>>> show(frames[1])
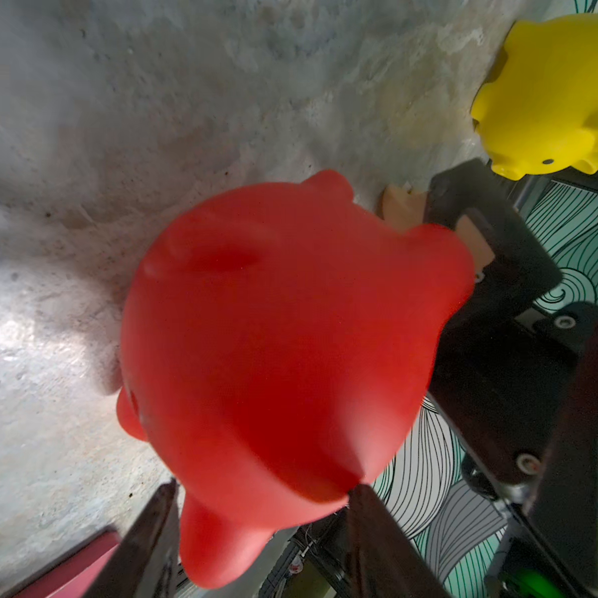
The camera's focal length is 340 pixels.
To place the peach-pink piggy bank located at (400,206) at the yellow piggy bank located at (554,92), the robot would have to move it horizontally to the right in the image.
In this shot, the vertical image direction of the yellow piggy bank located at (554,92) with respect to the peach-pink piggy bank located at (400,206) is up.
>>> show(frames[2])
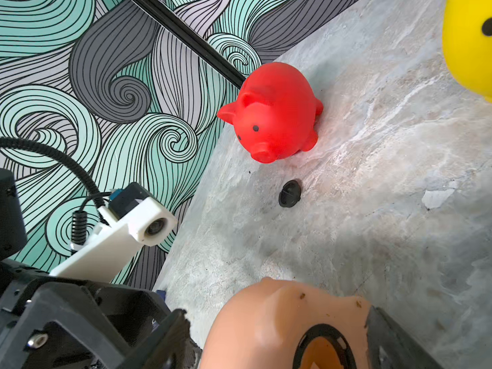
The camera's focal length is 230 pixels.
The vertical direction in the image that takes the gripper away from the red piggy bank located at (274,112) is down.
